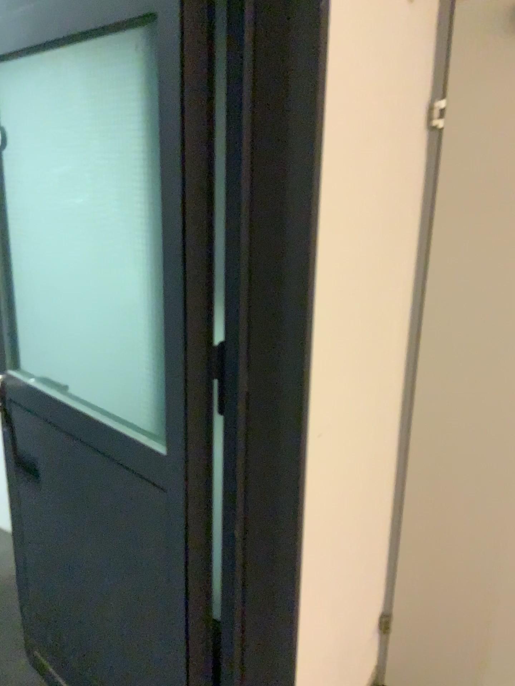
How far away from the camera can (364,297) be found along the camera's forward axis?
50.8 inches

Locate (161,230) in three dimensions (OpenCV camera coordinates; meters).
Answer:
(-0.17, -0.19, 1.05)

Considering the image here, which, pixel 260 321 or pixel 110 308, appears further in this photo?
pixel 110 308

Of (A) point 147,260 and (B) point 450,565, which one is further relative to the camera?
(B) point 450,565

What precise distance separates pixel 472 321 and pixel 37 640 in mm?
1649

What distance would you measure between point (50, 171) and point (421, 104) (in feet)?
2.86

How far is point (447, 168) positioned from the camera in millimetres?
1445

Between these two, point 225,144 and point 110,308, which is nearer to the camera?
point 225,144

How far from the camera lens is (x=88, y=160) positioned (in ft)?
3.90

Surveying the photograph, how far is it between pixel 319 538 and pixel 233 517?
0.80 ft

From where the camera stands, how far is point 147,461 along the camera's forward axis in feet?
3.97

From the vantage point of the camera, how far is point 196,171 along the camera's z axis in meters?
1.01

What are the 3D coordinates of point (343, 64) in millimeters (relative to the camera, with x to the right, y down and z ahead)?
(153, -477, 1018)

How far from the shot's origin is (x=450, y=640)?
5.68ft

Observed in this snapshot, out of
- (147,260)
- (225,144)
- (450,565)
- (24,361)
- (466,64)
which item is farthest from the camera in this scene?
(450,565)

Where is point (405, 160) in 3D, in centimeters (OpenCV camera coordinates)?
(34, -41, 134)

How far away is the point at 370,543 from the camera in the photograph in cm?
166

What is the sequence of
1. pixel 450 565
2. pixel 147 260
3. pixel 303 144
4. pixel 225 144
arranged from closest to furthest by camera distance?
1. pixel 303 144
2. pixel 225 144
3. pixel 147 260
4. pixel 450 565

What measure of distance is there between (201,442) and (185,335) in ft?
0.72

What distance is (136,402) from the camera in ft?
4.00

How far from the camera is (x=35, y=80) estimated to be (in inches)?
50.3

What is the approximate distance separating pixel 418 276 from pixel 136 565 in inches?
39.7

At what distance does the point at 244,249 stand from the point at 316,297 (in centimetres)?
15
